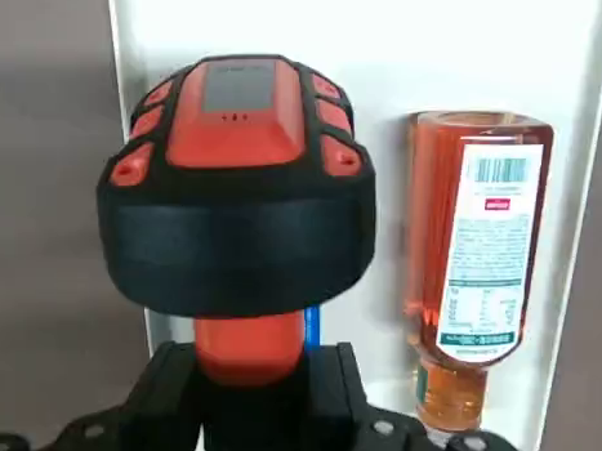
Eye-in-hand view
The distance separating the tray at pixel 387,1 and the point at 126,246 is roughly 22.4 centimetres.
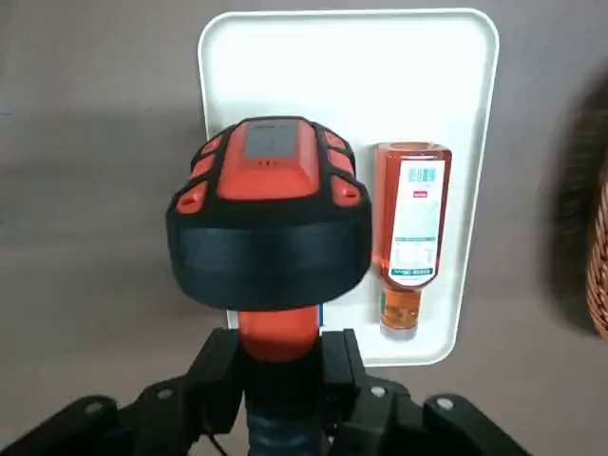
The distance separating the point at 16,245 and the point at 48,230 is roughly 4.3 centimetres.
